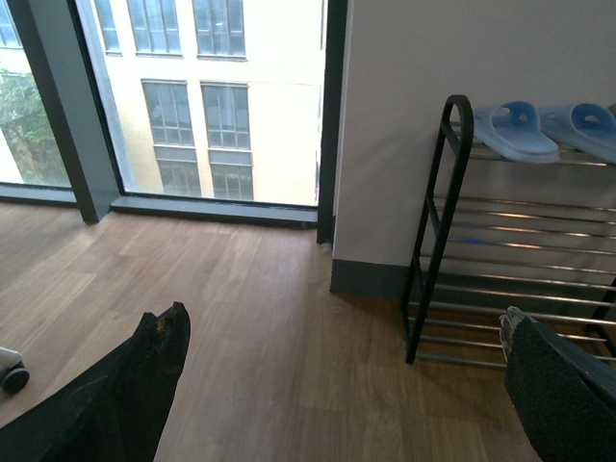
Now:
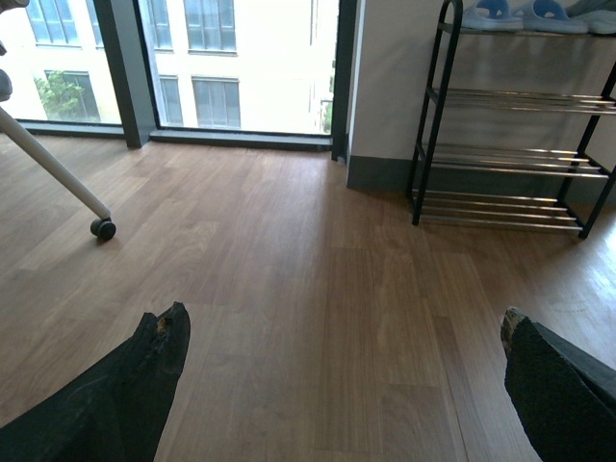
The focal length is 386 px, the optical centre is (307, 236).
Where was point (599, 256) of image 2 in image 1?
hidden
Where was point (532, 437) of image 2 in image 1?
on the gripper
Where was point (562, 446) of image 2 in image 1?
on the gripper
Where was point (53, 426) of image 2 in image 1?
on the gripper
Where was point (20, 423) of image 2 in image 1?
on the gripper
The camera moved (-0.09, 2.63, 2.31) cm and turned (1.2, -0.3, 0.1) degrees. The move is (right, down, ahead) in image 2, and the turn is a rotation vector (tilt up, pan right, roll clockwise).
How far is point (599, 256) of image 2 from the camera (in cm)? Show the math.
Same point in image 1: hidden, so can't triangulate
Estimated depth ≈ 101.6 cm
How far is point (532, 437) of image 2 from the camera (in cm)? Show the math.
Same point in image 1: it moves with the camera, so can't triangulate
Estimated depth ≈ 8.6 cm
